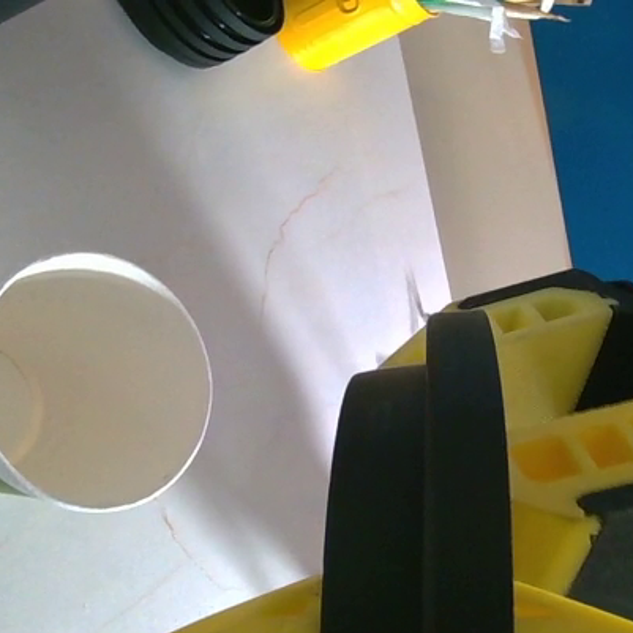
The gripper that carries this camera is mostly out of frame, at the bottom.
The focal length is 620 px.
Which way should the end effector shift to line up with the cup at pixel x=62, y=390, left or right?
Left, that's it.
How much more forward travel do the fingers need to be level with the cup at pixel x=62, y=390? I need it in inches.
The cup at pixel x=62, y=390 is 7.0 in ahead.
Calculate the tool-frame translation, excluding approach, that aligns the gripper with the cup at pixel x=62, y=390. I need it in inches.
It's 6.1 in left and 2.1 in down in the gripper's frame.
